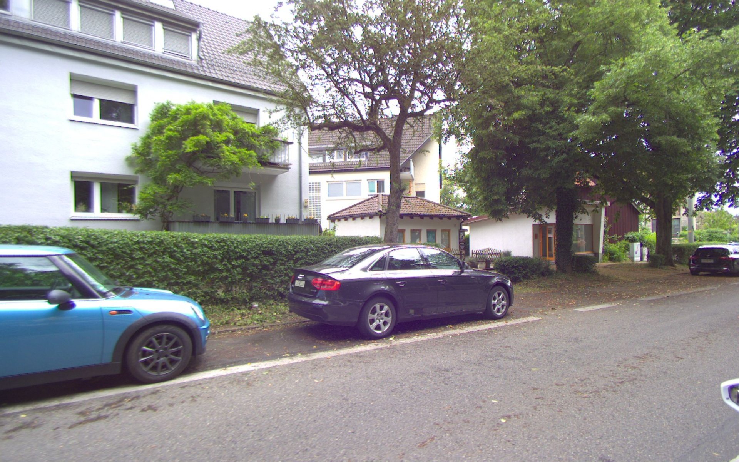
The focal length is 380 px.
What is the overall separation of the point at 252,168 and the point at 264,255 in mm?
7906

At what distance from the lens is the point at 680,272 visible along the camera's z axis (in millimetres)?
17081

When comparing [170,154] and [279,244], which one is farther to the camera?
[170,154]

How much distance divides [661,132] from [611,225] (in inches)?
959

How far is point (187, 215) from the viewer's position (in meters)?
13.4

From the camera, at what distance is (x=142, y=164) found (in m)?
12.0

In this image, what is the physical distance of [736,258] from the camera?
17.8 m

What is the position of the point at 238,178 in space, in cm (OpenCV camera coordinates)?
(-510, -204, 1450)

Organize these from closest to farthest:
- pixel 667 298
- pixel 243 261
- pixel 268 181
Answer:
pixel 243 261, pixel 667 298, pixel 268 181

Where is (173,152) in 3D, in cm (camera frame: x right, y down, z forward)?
(-609, -240, 1162)

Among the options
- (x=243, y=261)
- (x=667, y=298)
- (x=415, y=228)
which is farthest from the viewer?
(x=415, y=228)

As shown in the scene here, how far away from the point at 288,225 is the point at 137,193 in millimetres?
4766

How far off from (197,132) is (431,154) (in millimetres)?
23259

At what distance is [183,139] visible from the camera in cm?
1095

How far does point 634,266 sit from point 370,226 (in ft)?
45.2

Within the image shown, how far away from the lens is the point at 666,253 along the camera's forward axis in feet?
67.4

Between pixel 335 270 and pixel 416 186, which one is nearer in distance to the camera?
pixel 335 270

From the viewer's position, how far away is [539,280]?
12554 mm

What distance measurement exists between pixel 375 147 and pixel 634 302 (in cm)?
783

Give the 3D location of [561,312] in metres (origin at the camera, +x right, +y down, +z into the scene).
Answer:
(3.81, 1.52, 7.62)

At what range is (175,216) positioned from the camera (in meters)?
11.5

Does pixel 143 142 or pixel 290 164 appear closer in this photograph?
pixel 143 142

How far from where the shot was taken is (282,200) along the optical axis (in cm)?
1552
